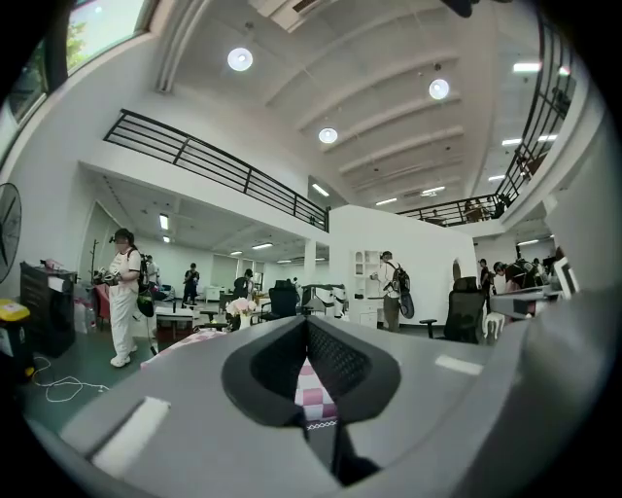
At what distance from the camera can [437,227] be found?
2.275 metres

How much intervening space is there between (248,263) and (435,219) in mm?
6194

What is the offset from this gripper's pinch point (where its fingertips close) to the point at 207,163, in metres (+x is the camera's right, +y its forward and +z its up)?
(-1.722, 2.004, 1.532)

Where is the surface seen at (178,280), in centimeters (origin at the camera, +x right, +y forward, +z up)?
(-446.2, 417.1, -122.1)

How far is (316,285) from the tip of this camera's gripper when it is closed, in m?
3.001

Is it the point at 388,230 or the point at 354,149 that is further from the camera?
the point at 354,149

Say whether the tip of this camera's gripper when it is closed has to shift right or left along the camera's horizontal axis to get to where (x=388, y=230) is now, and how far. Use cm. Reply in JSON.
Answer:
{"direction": "right", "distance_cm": 182.5}

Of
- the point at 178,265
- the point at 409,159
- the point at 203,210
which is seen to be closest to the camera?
the point at 203,210

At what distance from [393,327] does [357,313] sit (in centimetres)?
72.5

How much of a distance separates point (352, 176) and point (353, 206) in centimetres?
183.6

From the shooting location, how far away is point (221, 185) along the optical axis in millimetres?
2201

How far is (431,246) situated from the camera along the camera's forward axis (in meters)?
2.270

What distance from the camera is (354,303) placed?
276.5cm

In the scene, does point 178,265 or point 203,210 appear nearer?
point 203,210

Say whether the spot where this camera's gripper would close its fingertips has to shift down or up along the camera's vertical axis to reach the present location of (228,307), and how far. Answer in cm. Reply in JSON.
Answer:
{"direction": "down", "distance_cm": 26.0}

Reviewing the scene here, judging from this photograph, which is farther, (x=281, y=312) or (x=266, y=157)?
(x=266, y=157)

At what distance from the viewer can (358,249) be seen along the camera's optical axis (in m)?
3.165

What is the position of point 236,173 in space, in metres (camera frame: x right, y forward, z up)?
(-1.318, 2.548, 1.440)

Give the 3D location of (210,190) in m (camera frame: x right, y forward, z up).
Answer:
(-1.534, 2.073, 0.931)

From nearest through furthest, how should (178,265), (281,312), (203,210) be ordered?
(281,312)
(203,210)
(178,265)

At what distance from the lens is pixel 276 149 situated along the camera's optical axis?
10.784 feet

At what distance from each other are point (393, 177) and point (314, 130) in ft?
9.303

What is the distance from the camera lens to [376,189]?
4.723 meters

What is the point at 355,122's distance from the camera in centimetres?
292.1

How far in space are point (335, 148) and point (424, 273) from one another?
13.276 feet

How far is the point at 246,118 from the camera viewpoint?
8.833 feet

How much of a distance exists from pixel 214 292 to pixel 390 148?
723.3 cm
